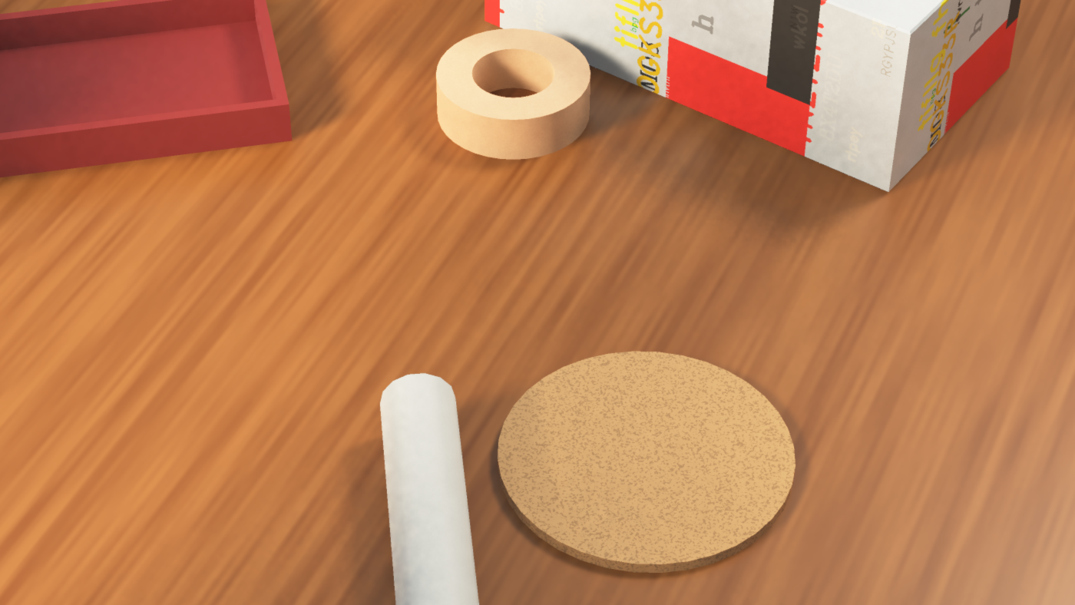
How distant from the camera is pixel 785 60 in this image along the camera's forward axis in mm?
857

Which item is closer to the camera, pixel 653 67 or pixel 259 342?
pixel 259 342

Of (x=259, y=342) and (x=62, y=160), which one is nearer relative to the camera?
(x=259, y=342)

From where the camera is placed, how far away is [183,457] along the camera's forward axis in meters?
0.758

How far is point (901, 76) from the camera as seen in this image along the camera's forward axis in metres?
0.827

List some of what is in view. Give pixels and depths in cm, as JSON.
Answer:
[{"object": "coaster", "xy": [646, 461], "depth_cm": 75.2}]

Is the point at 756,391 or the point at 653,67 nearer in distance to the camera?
the point at 756,391

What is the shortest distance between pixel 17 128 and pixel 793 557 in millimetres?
355

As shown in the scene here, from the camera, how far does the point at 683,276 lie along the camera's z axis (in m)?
0.827

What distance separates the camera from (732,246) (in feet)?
2.754

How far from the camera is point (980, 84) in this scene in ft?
2.957

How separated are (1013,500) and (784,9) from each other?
20.8 cm

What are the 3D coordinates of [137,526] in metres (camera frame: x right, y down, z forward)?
(-0.128, 0.072, 0.735)

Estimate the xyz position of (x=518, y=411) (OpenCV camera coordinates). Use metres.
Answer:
(-0.006, 0.036, 0.769)

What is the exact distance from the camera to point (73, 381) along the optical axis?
0.784 metres

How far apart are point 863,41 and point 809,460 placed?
16.5cm

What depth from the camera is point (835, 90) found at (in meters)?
0.850

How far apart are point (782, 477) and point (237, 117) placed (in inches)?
10.38
